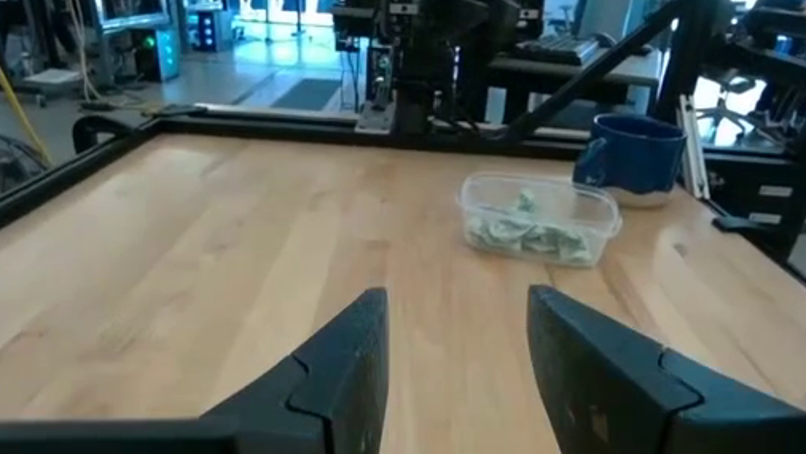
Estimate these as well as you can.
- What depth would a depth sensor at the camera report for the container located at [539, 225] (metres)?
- 0.458 meters.
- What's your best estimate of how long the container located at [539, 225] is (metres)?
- 0.138 meters.
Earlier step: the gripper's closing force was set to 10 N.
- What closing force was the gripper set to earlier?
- 10 N
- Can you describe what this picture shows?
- A gripper's two dark jaws are open over a light wooden table with a clear plastic tub holding crumpled pale green material and a blue mug near the far right, with a workspace of computers and equipment behind.
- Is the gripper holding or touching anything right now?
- No, its jaws are open and empty.
